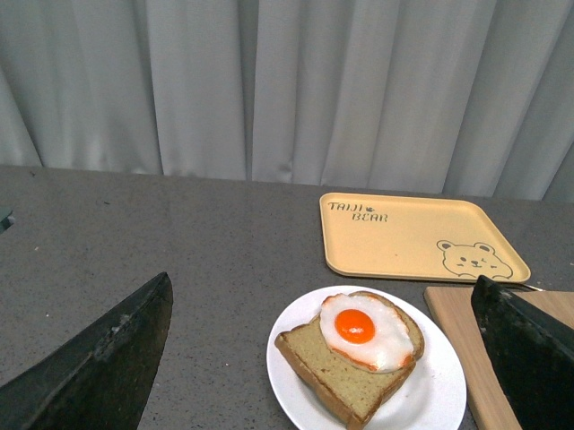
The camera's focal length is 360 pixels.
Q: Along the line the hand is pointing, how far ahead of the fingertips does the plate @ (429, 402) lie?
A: Roughly 0.13 m ahead of the tips.
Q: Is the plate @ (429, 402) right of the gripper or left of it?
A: Pretty sure it's right.
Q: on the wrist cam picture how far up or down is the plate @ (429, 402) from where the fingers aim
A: Jog 0.25 m down.
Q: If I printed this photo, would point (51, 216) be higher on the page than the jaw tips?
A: Yes.
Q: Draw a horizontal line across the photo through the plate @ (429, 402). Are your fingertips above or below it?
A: In the photo, the fingertips are above the plate @ (429, 402).
